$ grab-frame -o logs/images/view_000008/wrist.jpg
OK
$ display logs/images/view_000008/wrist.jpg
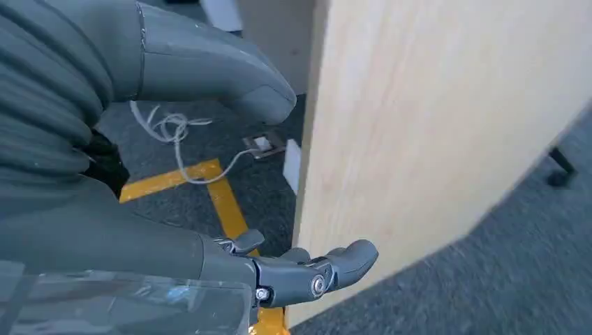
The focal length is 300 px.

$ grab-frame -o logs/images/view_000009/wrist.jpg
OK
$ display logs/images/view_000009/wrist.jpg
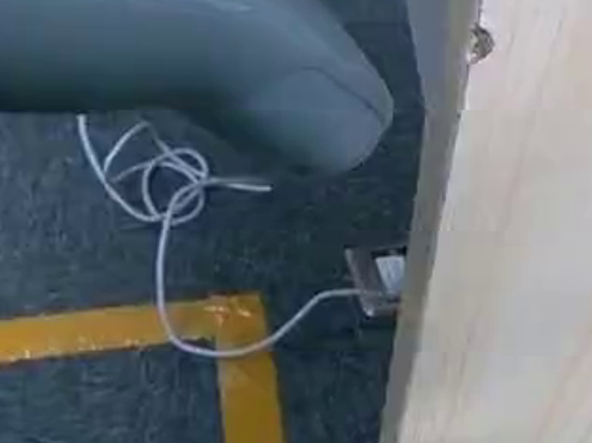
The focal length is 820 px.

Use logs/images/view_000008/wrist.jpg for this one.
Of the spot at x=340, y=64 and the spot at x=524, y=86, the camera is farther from the spot at x=524, y=86.
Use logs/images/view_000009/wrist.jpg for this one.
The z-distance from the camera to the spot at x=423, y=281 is 17.6 cm.
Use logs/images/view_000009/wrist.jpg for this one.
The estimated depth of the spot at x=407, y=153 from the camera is 119.1 cm.
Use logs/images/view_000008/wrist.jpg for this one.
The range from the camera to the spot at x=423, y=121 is 32.5 cm.
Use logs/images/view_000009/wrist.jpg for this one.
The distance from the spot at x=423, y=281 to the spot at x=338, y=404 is 73.3 cm.
